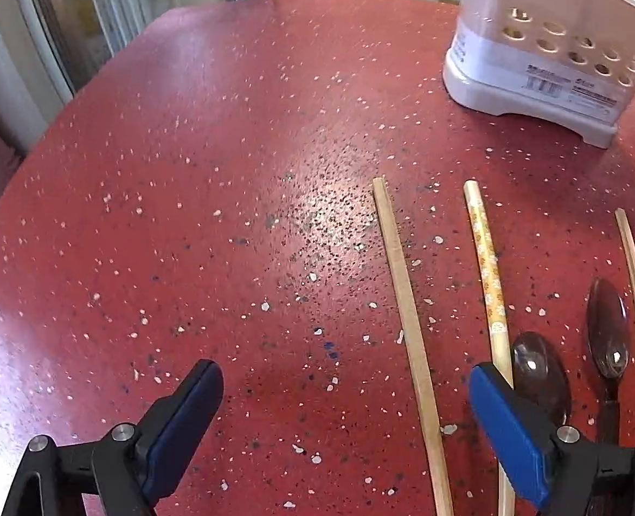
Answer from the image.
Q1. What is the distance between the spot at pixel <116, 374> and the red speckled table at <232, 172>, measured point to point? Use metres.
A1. Around 0.122 metres

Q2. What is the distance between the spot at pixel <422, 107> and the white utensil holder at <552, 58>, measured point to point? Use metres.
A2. Around 0.102 metres

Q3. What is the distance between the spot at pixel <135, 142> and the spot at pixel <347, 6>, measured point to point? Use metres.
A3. Around 0.319 metres

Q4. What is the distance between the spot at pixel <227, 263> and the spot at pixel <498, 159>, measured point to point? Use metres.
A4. Around 0.167 metres

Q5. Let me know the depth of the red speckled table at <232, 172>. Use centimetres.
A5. Around 18.1 centimetres

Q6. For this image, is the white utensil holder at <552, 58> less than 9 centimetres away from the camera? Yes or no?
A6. No

